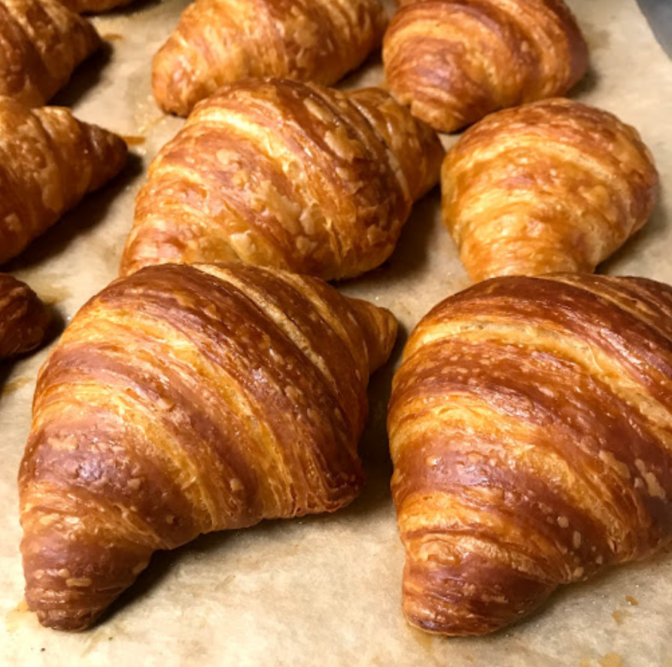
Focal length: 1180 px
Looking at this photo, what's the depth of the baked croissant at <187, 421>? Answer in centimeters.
34.7 cm
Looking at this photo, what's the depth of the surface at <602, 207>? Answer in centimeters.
42.0 cm
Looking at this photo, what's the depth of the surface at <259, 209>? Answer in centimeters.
40.8 cm
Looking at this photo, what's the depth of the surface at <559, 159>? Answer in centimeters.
42.3 cm
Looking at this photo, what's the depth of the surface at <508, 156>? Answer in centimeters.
42.9 cm
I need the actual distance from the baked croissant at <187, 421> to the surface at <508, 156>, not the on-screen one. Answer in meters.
0.161 m
